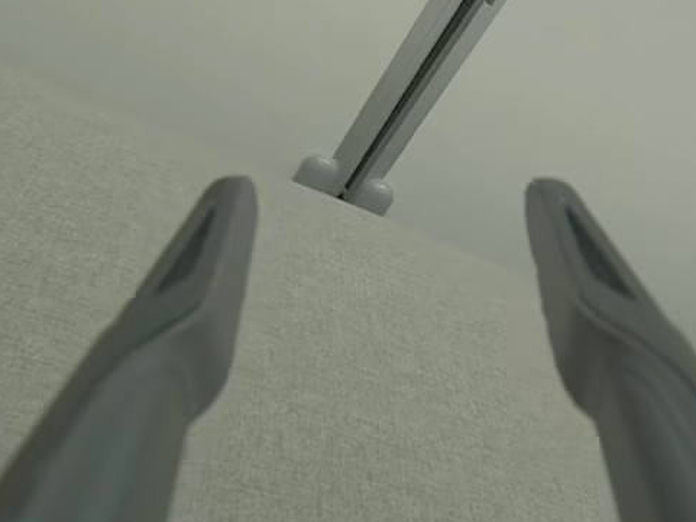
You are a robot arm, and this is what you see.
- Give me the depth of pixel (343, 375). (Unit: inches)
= 13.0
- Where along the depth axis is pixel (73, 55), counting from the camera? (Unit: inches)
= 26.8
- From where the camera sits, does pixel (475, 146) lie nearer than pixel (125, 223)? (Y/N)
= N
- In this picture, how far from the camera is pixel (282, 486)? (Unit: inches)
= 10.8
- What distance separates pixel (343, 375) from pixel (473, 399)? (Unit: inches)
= 2.9
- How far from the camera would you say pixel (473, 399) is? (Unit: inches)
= 14.2
